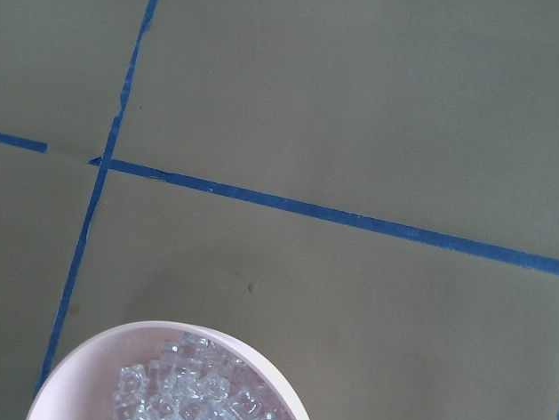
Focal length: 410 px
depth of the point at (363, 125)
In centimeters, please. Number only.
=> 33.0
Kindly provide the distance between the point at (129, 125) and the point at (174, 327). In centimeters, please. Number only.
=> 22.0
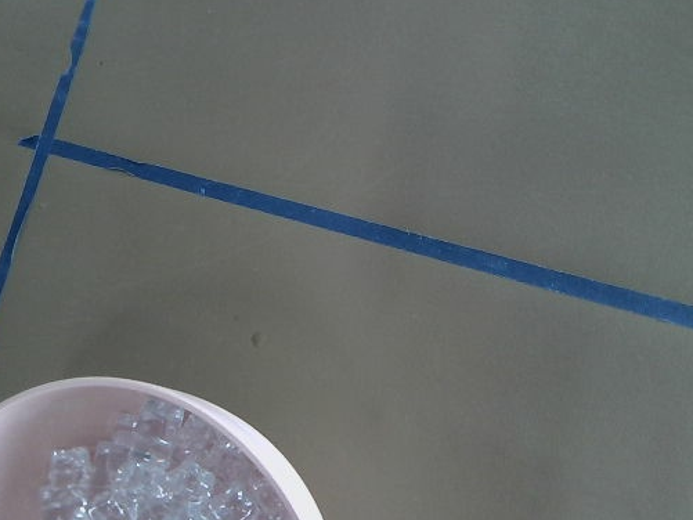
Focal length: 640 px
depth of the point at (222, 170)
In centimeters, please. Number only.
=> 36.4
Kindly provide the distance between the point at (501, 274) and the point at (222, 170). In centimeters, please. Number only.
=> 16.6
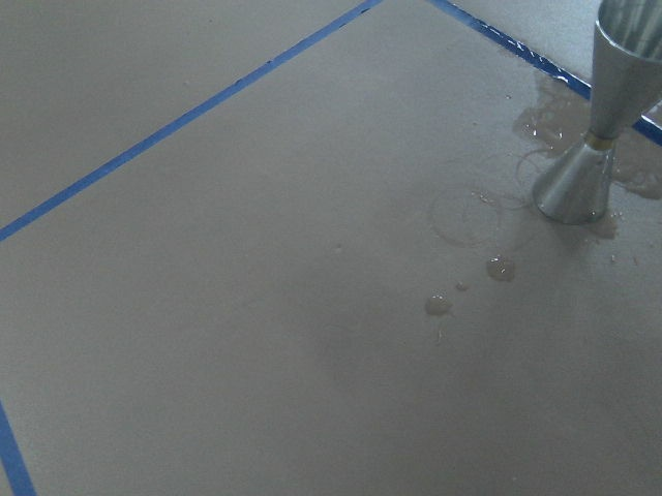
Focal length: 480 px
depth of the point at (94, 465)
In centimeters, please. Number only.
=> 24.6
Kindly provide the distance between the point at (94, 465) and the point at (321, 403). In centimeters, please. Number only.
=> 12.1
